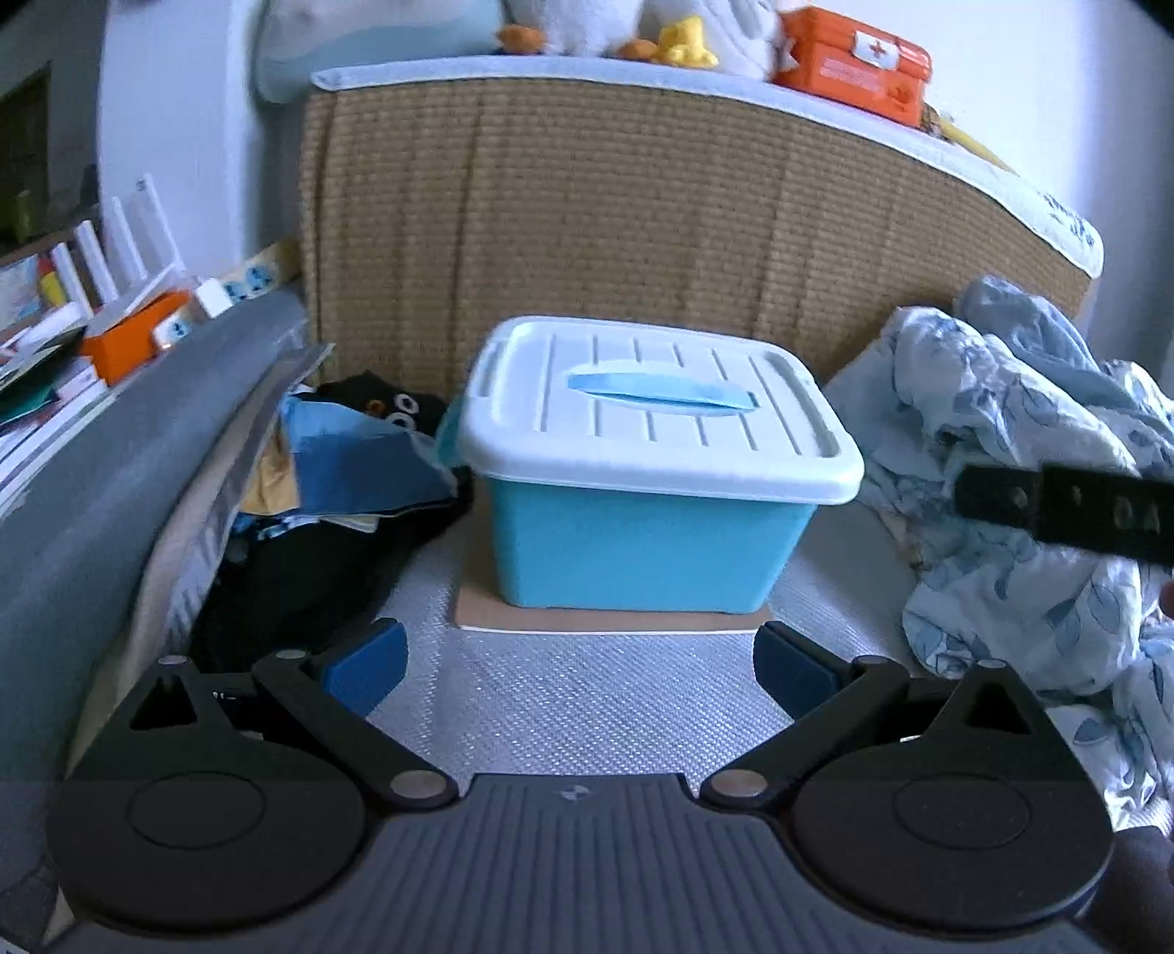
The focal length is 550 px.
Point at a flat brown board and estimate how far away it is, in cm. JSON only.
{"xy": [608, 621], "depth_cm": 40.6}
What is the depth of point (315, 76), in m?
0.413
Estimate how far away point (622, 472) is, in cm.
30.1
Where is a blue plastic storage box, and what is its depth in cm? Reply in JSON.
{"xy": [646, 551], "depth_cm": 36.7}
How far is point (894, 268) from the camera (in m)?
0.547
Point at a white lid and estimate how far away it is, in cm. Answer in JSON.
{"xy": [652, 410], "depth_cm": 35.6}
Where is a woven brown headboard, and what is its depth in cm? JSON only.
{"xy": [660, 219], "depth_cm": 52.3}
